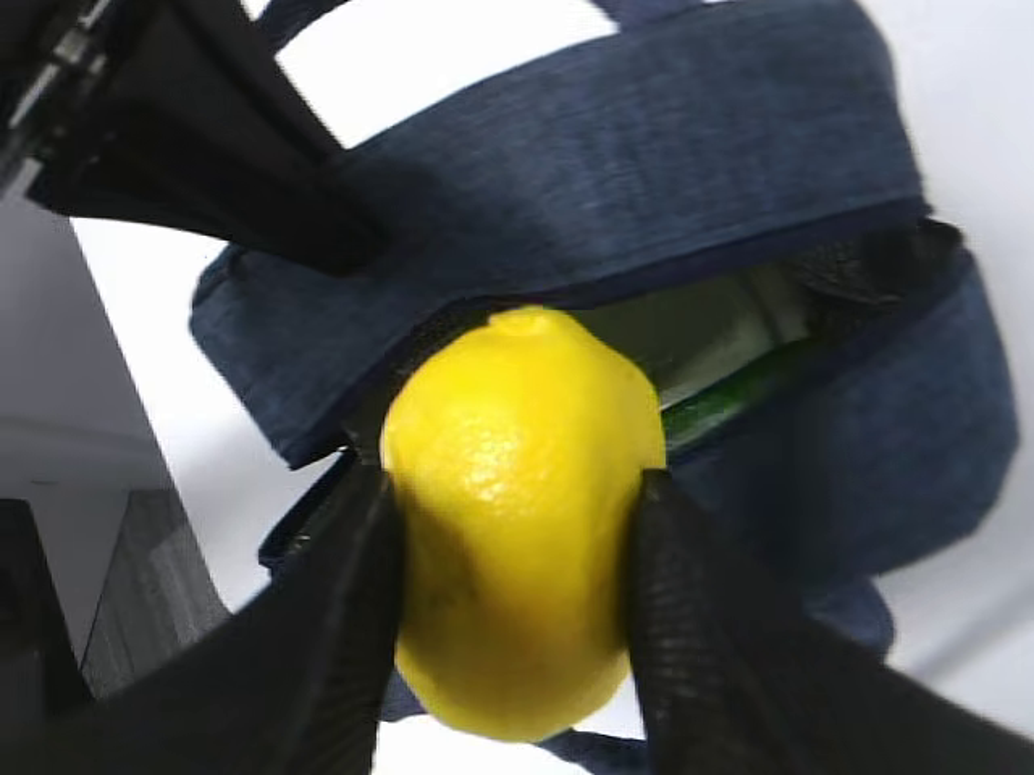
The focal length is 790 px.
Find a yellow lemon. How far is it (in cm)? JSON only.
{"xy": [517, 438], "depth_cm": 10.8}
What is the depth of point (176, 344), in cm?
54.0
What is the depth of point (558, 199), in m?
0.158
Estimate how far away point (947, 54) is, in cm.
35.5
